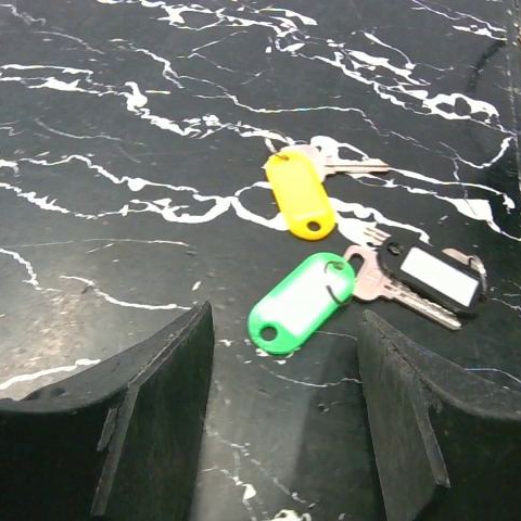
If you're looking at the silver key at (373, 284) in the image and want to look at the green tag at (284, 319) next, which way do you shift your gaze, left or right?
left
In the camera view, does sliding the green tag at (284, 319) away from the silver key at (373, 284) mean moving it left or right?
left
